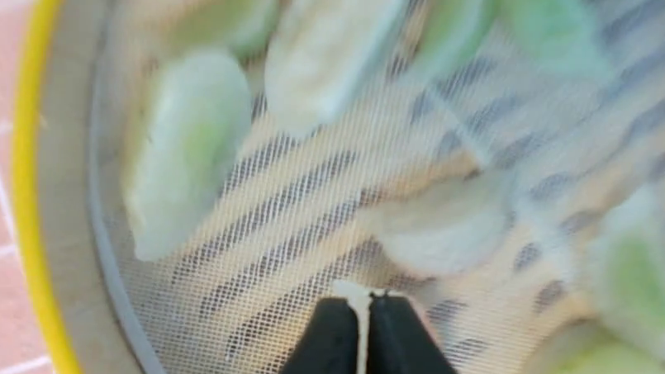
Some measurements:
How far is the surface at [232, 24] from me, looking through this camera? around 19 centimetres
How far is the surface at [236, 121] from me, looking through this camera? around 19 centimetres
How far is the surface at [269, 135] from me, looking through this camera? around 20 centimetres
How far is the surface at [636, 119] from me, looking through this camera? around 20 centimetres
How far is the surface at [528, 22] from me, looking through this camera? around 19 centimetres
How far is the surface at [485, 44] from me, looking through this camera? around 19 centimetres
